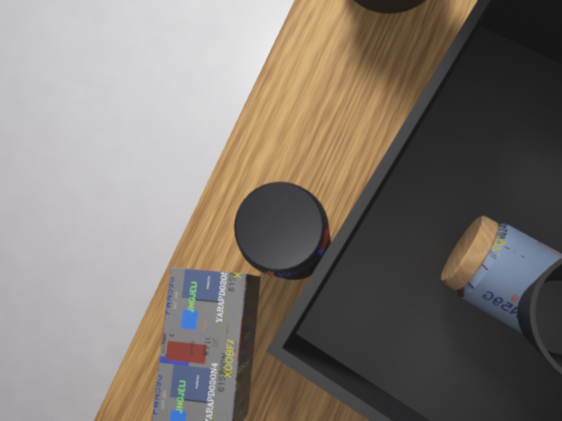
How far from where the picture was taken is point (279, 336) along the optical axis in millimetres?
338

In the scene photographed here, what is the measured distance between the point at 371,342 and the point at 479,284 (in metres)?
0.117

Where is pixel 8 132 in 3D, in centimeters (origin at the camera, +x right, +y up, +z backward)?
(-76.9, 22.2, -132.2)

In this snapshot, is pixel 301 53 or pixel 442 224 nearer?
pixel 442 224

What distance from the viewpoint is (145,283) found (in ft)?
3.939

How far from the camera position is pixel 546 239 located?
0.439m

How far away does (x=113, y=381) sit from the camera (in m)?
0.467

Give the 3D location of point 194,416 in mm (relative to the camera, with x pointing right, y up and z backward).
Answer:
(-70, -167, -381)

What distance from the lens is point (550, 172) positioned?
44.9 cm

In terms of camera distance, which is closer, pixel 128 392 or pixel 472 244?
pixel 472 244

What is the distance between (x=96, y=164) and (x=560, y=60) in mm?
1124

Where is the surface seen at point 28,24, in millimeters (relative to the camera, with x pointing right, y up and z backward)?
(-740, 547, -1375)

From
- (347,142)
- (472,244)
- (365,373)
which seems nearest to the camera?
(472,244)

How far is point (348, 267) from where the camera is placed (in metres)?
0.456

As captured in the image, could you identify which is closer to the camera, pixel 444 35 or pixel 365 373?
pixel 365 373

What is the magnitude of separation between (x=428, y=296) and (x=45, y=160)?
1.181 m

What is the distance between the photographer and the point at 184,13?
132.0 cm

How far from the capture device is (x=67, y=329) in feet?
3.952

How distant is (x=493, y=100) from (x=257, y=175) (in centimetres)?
24.8

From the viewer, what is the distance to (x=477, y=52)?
0.477m

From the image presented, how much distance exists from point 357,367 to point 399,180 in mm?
184

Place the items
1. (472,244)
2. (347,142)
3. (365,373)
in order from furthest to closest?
(347,142) → (365,373) → (472,244)

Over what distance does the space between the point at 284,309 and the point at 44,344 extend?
99.5cm
